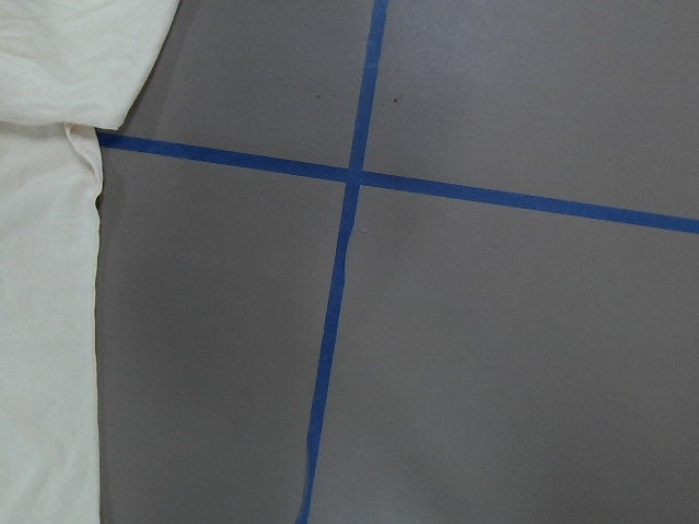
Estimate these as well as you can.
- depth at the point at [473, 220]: 36.0cm.
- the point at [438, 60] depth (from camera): 35.6cm.
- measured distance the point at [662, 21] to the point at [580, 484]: 33.7cm.
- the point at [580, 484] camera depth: 36.8cm.
